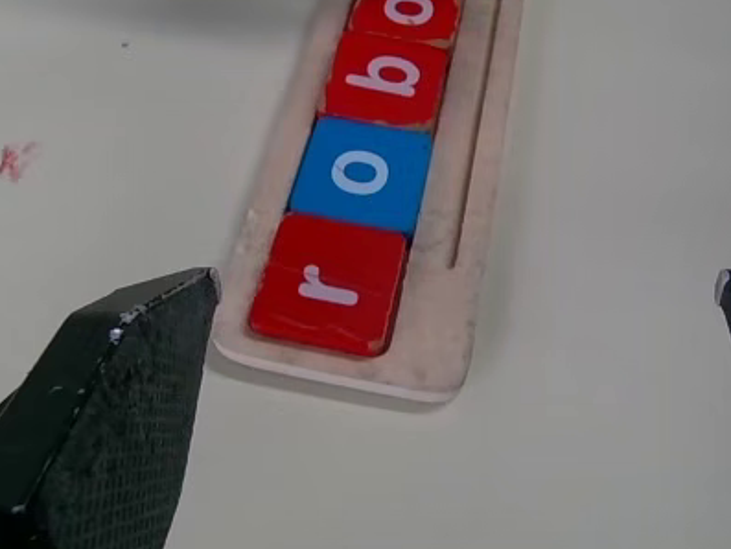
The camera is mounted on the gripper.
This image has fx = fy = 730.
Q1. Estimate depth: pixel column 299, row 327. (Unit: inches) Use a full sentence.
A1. Pixel column 299, row 327 lies at roughly 6.4in from the camera.

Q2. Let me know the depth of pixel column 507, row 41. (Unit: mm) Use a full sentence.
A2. The estimated depth of pixel column 507, row 41 from the camera is 211mm.

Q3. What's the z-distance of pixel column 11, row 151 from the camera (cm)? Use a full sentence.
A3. The z-distance from the camera to pixel column 11, row 151 is 18.8cm.

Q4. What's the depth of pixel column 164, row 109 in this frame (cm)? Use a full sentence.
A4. In camera coordinates, pixel column 164, row 109 has a depth of 19.6cm.

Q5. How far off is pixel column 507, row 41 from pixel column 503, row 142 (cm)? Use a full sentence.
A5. The straight-line distance between pixel column 503, row 142 and pixel column 507, row 41 is 3.8cm.

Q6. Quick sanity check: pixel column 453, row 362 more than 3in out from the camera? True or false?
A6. true

